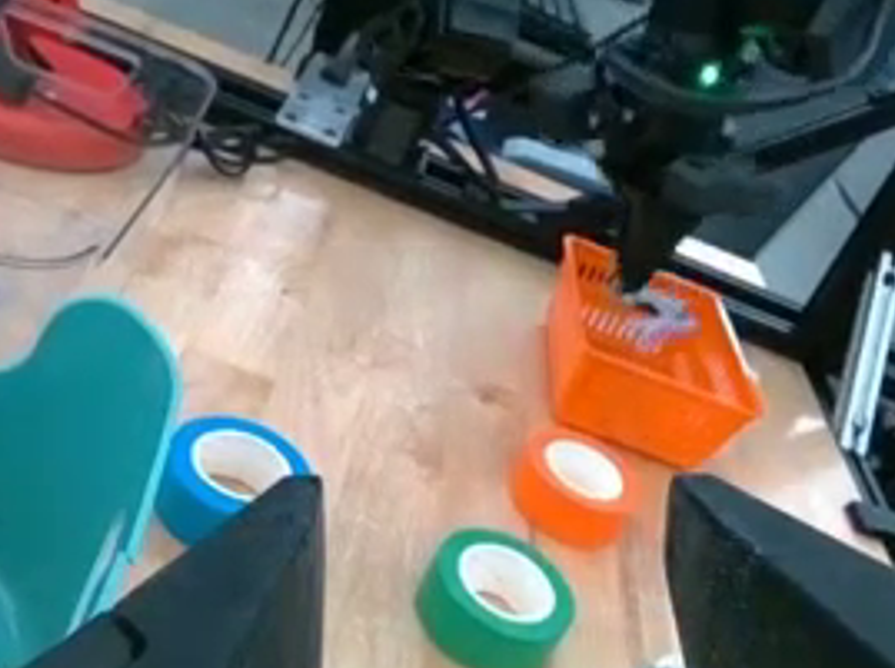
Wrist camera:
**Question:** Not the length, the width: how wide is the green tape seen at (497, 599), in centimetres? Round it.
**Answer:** I'd estimate 6 centimetres.

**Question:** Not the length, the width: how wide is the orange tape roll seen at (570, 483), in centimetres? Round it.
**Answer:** I'd estimate 6 centimetres.

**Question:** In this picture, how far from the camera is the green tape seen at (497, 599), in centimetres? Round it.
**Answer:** Roughly 44 centimetres from the viewpoint.

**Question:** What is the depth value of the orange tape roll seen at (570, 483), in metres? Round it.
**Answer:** 0.52 metres or so.

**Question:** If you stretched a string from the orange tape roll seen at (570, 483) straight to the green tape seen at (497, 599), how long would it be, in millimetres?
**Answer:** Close to 104 millimetres.

